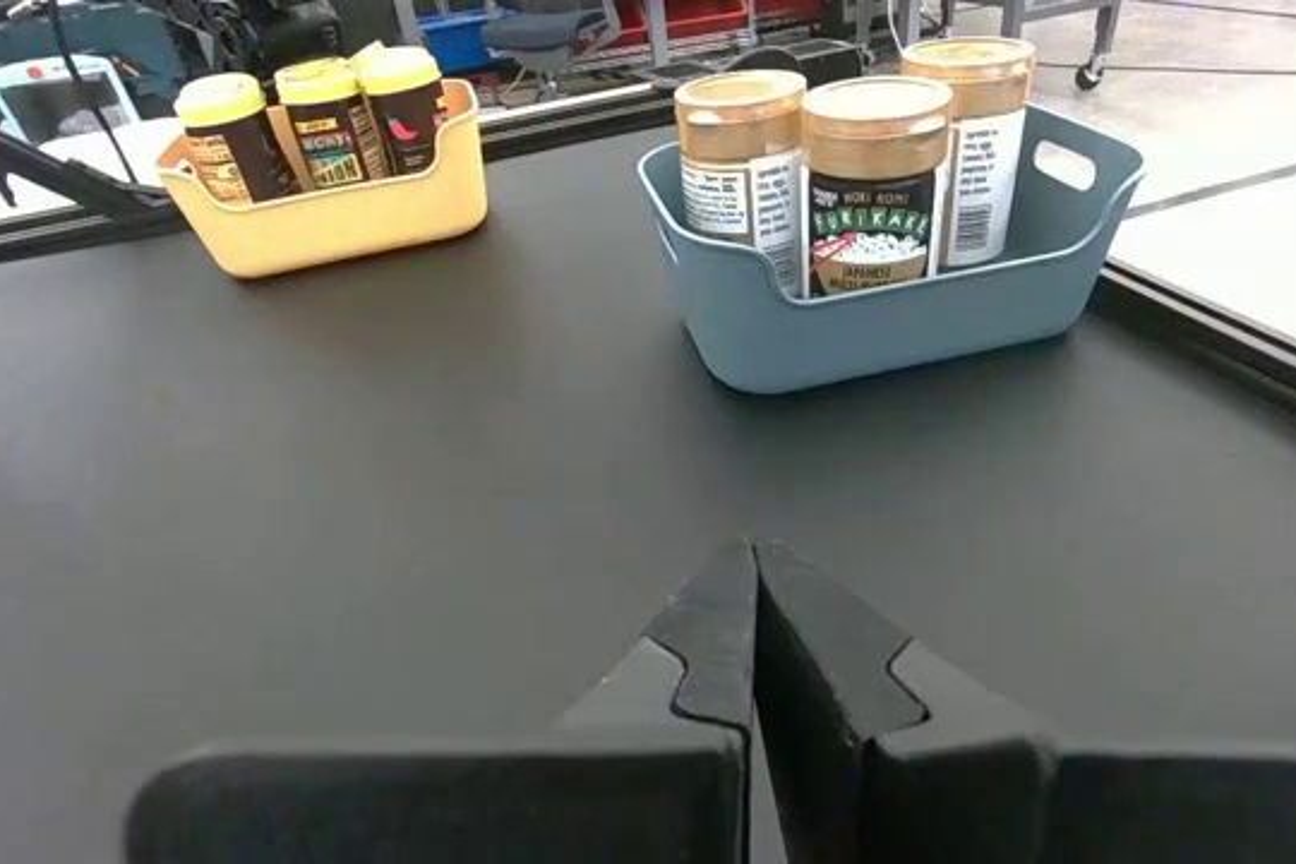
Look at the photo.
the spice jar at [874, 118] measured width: 5 centimetres
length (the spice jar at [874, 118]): 8 centimetres
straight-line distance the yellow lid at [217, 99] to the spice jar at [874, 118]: 40 centimetres
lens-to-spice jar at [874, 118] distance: 29 centimetres
